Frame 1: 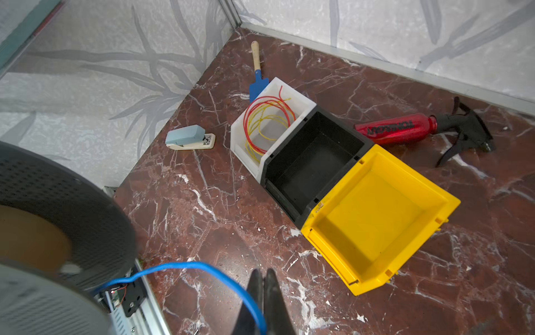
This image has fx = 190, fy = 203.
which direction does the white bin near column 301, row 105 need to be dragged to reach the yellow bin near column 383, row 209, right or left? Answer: Right.
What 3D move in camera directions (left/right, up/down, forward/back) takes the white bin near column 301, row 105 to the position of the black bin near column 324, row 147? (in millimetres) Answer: Right by 52 mm, down by 77 mm and forward by 21 mm.
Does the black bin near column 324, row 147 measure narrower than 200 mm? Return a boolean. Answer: True
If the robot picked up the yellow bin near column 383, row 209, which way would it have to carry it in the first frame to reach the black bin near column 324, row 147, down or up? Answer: Up.
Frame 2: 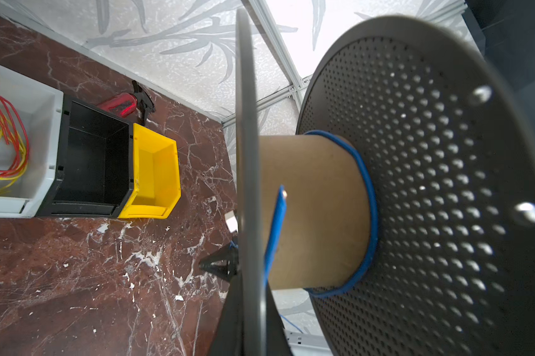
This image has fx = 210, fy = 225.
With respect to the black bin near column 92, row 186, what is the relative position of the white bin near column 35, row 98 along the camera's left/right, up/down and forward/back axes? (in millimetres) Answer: Left by 23 mm, up by 135 mm and back by 86 mm.
